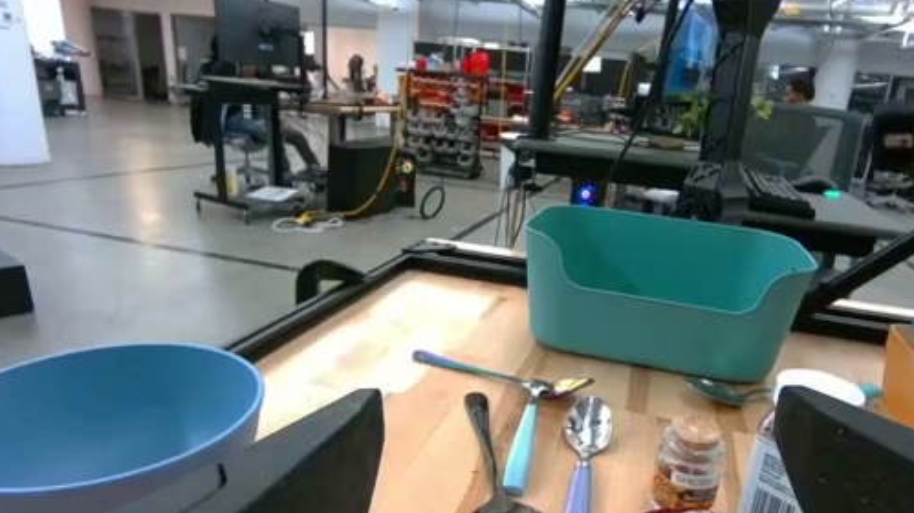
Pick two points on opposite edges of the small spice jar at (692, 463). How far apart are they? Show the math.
Actual size ≈ 3.9 cm
Edges: (656, 458), (721, 468)
Size in the image = √((721 - 656)² + (468 - 458)²) = 66 px
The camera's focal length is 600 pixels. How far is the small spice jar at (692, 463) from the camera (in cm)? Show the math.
Depth = focal length · actual size / size in the image = 600 · 3.9 / 66 = 35.5 cm
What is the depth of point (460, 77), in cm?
461.3
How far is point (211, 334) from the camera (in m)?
2.607
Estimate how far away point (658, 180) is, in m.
1.239
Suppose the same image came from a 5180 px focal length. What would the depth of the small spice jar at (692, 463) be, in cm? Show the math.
Depth = focal length · actual size / size in the image = 5180 · 3.9 / 66 = 306.1 cm
